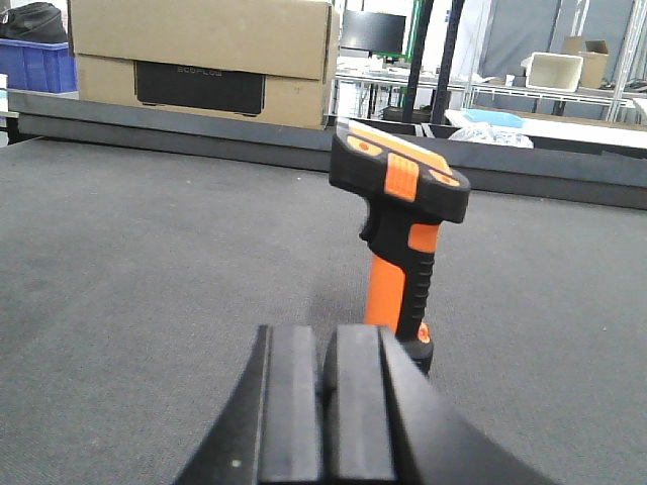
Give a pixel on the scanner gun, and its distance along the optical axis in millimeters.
<399, 232>, 349 millimetres
